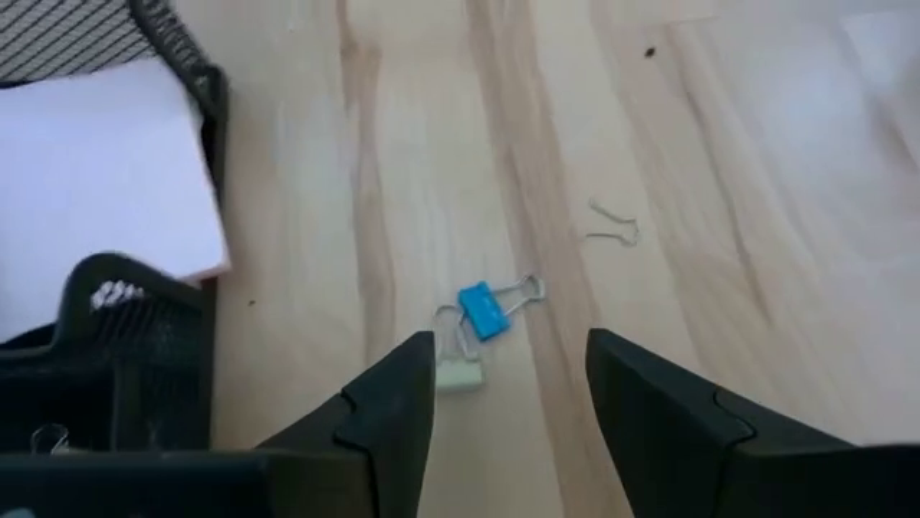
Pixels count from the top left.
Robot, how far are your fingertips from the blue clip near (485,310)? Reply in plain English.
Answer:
The gap between the jaw tips and the blue clip near (485,310) is about 28 millimeters.
